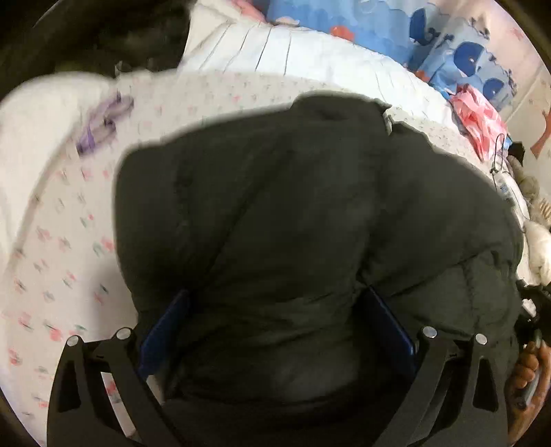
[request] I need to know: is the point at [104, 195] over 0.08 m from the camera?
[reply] yes
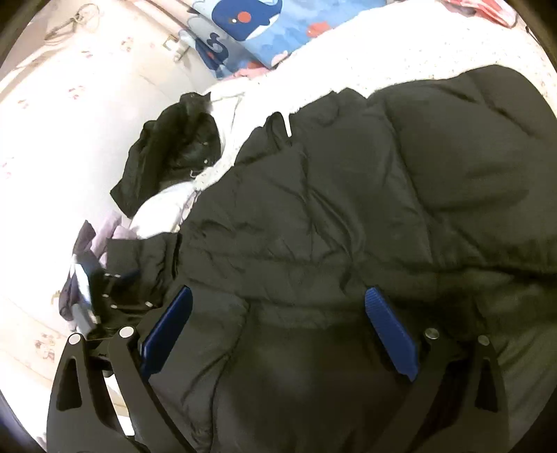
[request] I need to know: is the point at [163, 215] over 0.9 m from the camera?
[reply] no
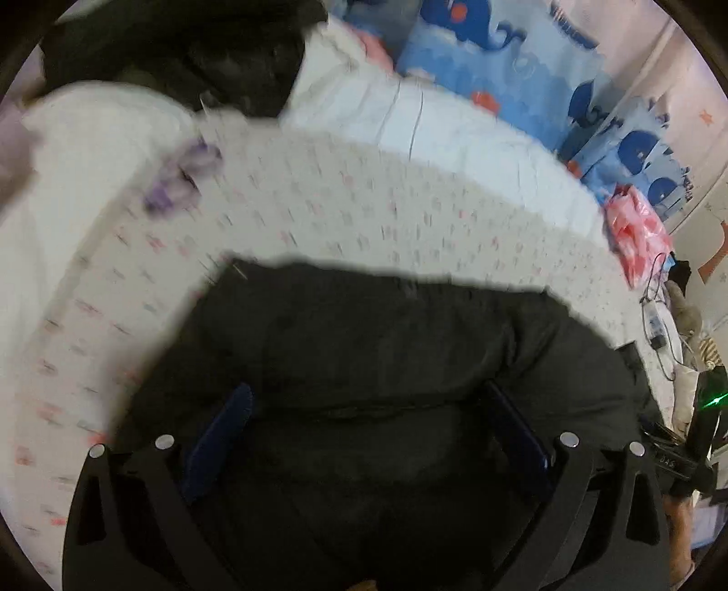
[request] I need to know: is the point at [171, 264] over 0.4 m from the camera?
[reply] no
